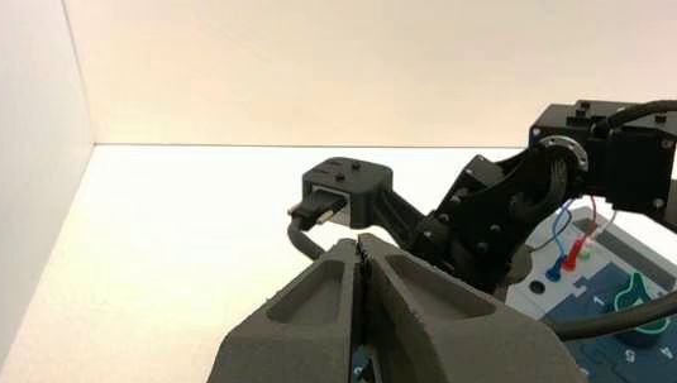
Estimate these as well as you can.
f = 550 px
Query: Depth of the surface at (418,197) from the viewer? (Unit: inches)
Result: approx. 26.8 in
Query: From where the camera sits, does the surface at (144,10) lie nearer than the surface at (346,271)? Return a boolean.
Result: false
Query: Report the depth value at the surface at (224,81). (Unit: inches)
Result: approx. 26.6 in
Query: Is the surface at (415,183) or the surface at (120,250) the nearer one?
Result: the surface at (120,250)
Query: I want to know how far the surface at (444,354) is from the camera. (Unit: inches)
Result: approx. 3.1 in
